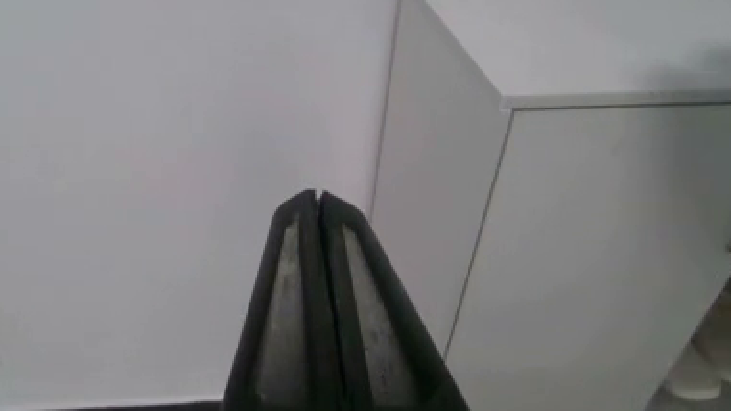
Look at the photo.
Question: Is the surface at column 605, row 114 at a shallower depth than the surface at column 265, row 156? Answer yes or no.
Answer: Yes

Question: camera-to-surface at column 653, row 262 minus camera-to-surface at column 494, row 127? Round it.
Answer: 10 cm

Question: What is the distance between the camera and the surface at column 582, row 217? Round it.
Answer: 47 cm

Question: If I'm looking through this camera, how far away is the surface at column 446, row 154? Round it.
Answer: 51 cm

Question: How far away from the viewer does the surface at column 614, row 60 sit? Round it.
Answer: 46 cm

